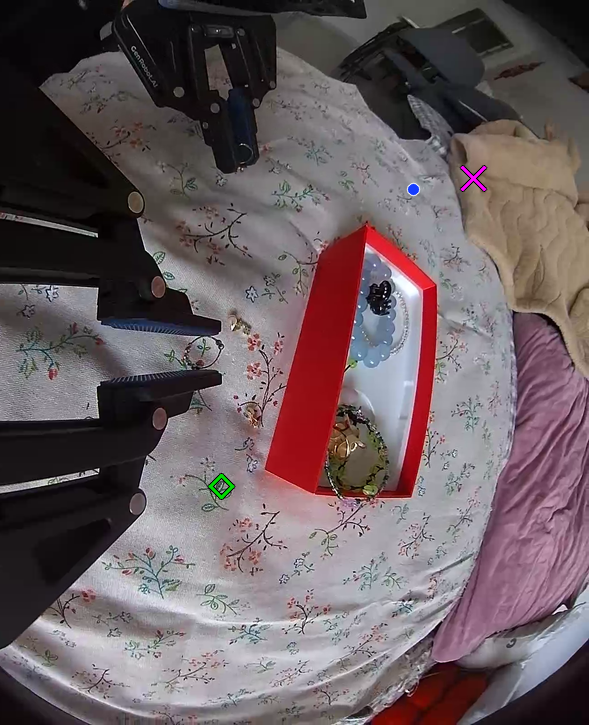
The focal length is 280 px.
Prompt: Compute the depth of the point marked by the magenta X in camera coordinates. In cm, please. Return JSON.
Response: {"answer_cm": 46.8}

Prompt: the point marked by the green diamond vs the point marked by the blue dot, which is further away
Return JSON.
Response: {"answer": "point marked by the blue dot"}

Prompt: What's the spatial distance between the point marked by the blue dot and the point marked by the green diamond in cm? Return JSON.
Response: {"answer_cm": 48.2}

